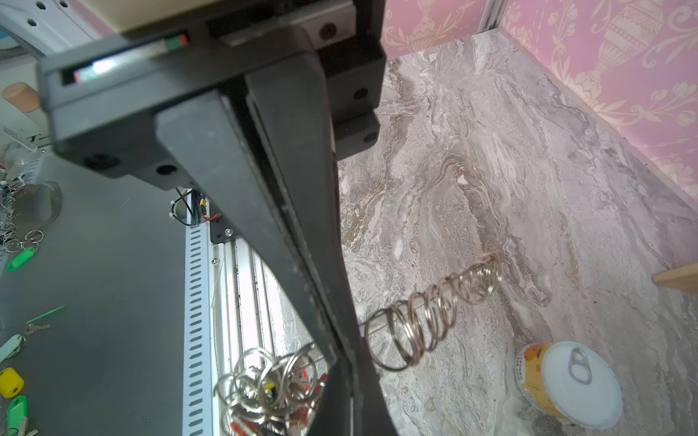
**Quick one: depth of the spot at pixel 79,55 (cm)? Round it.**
6cm

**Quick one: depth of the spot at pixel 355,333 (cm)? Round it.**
7cm

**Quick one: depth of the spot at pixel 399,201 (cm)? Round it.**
45cm

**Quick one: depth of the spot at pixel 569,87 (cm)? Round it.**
57cm

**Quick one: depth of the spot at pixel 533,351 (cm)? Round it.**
30cm

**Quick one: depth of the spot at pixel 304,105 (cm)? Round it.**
7cm

